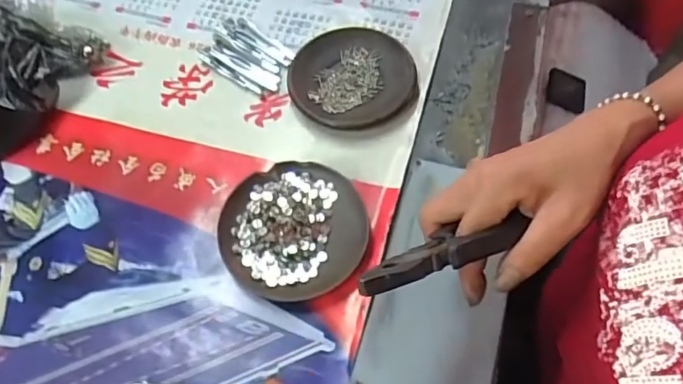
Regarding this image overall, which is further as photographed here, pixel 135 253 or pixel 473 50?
pixel 473 50

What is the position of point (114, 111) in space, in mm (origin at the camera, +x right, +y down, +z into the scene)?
(-213, -75, 494)

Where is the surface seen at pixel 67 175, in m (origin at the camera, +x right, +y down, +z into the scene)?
(-0.242, -0.014, 0.466)

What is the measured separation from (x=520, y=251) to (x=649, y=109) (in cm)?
12.9

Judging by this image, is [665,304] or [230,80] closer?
[665,304]

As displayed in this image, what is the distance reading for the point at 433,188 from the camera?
1.434ft

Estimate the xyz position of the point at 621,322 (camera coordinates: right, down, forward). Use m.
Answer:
(0.145, 0.068, 0.272)

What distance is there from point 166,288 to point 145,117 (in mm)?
171

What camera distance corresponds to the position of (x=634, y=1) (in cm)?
157.7

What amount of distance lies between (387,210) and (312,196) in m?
0.06

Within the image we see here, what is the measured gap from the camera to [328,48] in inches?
19.99

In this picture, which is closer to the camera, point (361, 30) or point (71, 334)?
point (71, 334)

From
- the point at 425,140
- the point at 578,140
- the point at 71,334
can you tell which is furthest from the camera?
the point at 425,140

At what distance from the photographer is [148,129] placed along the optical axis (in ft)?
1.60

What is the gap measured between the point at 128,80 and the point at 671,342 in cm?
48.9

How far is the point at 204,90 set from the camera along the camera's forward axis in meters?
0.51

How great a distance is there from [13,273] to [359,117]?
31.1 cm

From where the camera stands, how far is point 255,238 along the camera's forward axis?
41.6cm

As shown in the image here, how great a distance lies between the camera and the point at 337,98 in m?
0.48

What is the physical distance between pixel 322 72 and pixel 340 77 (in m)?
0.02

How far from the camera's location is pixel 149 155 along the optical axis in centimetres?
47.2

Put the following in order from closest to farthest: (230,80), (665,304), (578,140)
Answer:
(665,304) → (578,140) → (230,80)

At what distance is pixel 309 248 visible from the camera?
1.353ft
